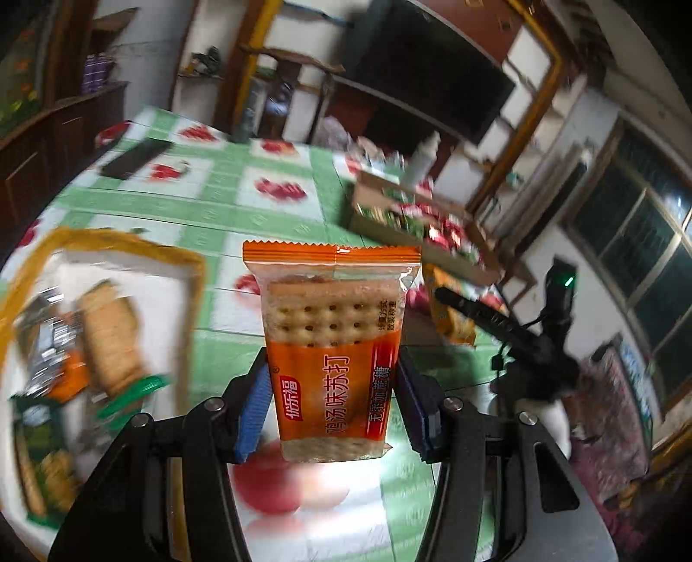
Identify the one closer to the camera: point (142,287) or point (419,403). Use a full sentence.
Checking point (142,287) against point (419,403), the one with less depth is point (419,403).

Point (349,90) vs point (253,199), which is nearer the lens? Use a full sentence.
Out of point (349,90) and point (253,199), closest to the camera is point (253,199).

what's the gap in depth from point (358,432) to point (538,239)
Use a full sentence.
Measured from the camera, point (538,239) sits behind point (358,432) by 81.5 inches.

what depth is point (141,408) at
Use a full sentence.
The distance from the camera to point (141,408) is 5.0 inches.

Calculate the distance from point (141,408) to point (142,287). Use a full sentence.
The Euclidean distance from point (141,408) to point (142,287) measures 4.9 inches.

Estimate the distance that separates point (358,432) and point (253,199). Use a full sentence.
A string stretched from point (358,432) to point (253,199) would measure 13.9 inches.

